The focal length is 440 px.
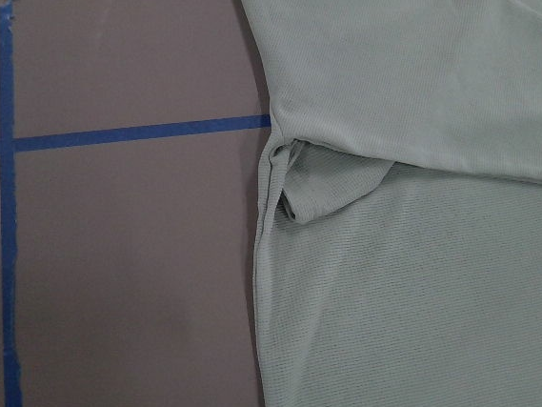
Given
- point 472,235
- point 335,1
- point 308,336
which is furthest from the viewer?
point 335,1

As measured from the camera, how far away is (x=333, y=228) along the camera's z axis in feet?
1.023

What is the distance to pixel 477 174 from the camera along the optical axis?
33.6 cm

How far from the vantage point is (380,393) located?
28.4cm

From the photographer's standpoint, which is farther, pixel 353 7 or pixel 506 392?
pixel 353 7

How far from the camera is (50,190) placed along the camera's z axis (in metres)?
0.293

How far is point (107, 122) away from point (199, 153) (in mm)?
68

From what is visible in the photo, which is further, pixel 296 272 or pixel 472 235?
pixel 472 235

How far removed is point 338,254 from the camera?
0.306 m

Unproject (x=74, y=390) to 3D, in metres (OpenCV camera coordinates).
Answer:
(-0.118, 0.113, 0.262)

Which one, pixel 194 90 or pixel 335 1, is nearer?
pixel 194 90

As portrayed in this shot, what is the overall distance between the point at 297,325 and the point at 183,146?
14.7cm

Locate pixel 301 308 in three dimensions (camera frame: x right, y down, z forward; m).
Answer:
(0.020, 0.070, 0.292)

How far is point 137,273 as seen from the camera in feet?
0.940

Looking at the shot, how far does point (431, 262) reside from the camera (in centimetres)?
31.2

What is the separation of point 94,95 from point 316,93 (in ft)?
0.530

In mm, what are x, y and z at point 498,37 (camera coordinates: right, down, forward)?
(188, -137, 373)

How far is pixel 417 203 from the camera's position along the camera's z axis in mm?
324

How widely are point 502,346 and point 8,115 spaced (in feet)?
1.223

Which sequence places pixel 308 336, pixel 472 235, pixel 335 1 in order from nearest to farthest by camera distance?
1. pixel 308 336
2. pixel 472 235
3. pixel 335 1

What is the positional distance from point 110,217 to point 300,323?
0.144m

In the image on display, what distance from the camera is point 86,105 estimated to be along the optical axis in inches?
12.34

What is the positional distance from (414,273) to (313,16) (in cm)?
21.4
